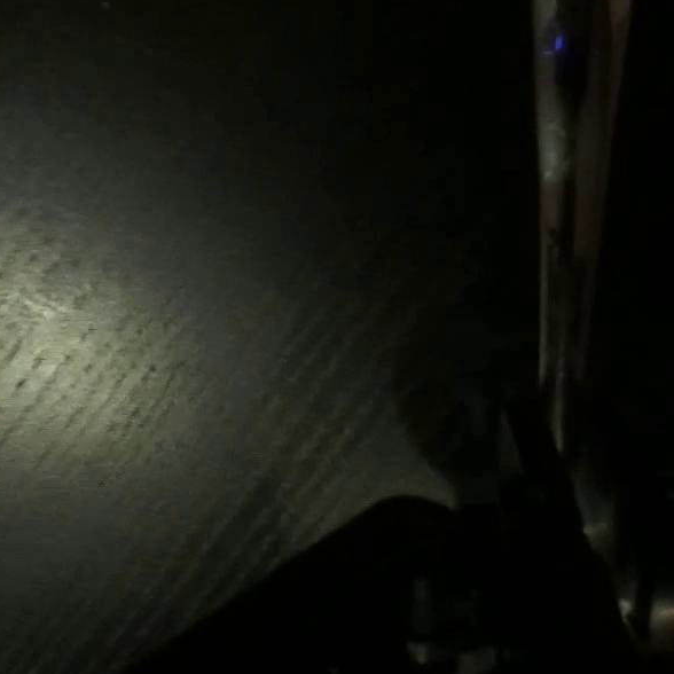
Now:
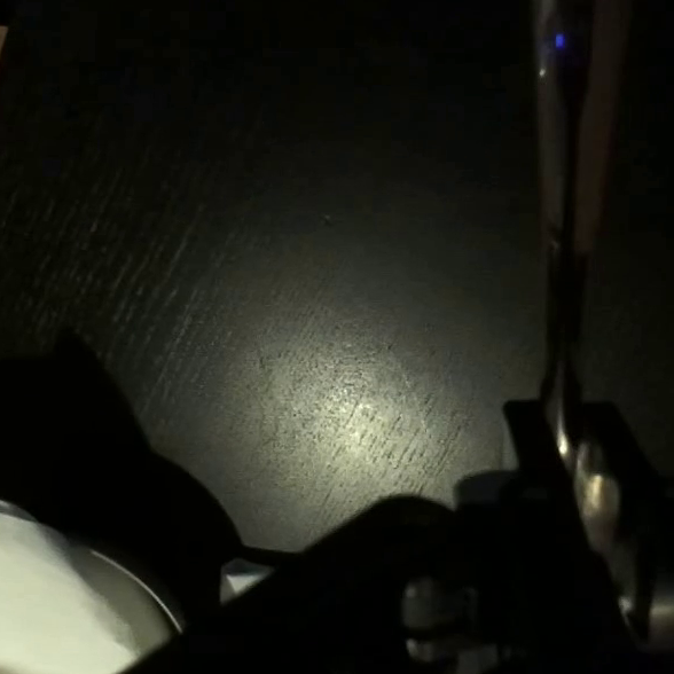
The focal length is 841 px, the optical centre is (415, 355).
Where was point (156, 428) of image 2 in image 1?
out of view
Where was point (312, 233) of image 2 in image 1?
out of view
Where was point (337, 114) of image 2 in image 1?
out of view
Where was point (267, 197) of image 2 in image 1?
out of view
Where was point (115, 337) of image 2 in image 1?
out of view
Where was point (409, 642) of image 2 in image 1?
on the gripper
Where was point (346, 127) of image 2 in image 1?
out of view
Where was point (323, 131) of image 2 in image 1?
out of view
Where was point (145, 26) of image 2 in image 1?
out of view
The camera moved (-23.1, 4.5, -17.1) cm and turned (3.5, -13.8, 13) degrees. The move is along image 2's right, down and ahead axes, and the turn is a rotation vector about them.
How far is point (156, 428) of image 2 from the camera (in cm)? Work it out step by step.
Match in image 1: out of view, so can't triangulate
Estimated depth: about 48.0 cm
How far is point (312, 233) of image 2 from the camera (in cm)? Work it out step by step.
Match in image 1: out of view, so can't triangulate
Estimated depth: about 43.0 cm
